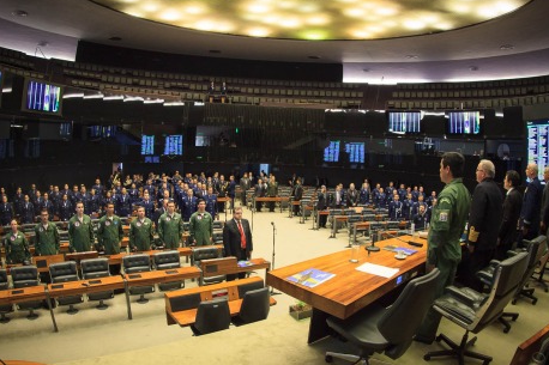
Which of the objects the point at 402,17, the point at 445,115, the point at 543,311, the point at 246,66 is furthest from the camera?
the point at 246,66

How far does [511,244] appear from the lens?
5.69 metres

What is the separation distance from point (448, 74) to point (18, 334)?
23465 millimetres

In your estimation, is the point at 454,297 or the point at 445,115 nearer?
the point at 454,297

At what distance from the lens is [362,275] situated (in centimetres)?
355

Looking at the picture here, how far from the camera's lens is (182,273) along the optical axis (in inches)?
283

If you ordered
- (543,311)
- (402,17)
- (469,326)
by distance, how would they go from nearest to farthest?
(469,326), (543,311), (402,17)

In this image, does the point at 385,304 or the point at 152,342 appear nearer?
the point at 385,304

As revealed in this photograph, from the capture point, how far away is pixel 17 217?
504 inches

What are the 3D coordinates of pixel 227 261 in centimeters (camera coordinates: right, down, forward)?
(-88, 147, 749)

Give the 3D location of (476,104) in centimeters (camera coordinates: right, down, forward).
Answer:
(966, -372, 1993)

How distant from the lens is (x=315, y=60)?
23658mm

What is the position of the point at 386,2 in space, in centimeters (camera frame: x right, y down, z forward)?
(362, -582, 1348)

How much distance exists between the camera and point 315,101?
23583 mm

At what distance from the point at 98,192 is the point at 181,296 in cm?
1116

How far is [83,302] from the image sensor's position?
7.63 m

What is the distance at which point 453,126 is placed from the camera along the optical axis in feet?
60.6

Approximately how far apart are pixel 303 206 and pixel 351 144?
8.05 m

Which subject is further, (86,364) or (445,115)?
(445,115)

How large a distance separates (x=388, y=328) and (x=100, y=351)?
4.74 meters

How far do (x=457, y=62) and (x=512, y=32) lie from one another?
6372mm

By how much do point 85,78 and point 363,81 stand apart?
53.4 feet

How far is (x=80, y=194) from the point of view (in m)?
15.1
